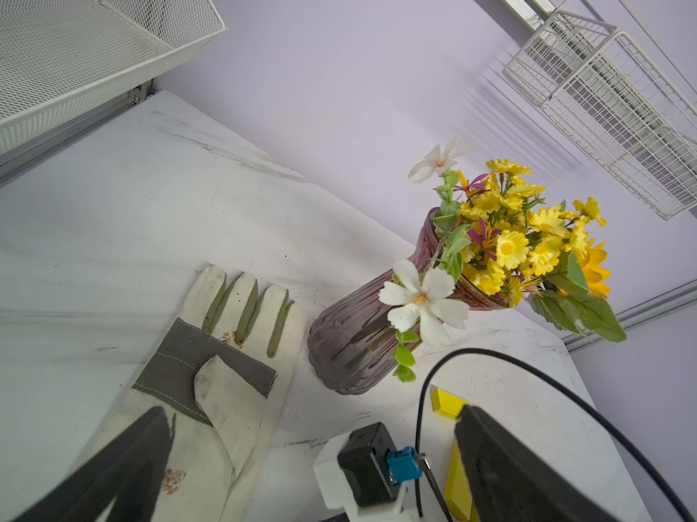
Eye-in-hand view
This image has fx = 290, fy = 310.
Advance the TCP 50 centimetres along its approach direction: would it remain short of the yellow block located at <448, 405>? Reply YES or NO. NO
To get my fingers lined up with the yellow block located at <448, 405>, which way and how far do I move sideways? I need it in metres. Probably 0.191 metres right.
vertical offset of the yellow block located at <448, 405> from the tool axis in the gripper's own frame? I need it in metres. You'd move 0.288 metres down.
